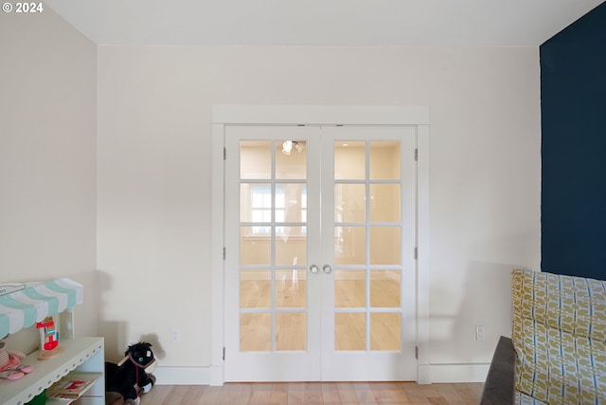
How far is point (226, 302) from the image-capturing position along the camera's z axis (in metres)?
2.25

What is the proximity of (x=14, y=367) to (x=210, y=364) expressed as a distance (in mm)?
1135

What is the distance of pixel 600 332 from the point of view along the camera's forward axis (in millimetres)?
1401

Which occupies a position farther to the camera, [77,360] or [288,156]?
[288,156]

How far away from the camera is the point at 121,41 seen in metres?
2.19

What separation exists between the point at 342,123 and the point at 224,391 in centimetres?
218

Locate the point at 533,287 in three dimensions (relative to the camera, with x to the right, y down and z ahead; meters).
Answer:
(1.25, 0.46, 1.58)

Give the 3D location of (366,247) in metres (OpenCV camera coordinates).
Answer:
(0.50, 0.35, 2.28)

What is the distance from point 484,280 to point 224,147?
7.40 feet

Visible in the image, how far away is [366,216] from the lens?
2.29 m

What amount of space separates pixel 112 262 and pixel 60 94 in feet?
3.99

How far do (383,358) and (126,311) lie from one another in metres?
2.00

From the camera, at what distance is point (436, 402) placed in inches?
79.0

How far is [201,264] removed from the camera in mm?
2244

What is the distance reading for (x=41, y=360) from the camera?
5.18 ft

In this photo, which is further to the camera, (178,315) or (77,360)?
(178,315)

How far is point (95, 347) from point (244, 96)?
1933 mm

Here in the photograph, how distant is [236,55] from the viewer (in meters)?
2.25

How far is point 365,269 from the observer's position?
228 centimetres

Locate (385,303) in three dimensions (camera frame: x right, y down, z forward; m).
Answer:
(0.65, 0.79, 2.28)

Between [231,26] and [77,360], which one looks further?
[231,26]
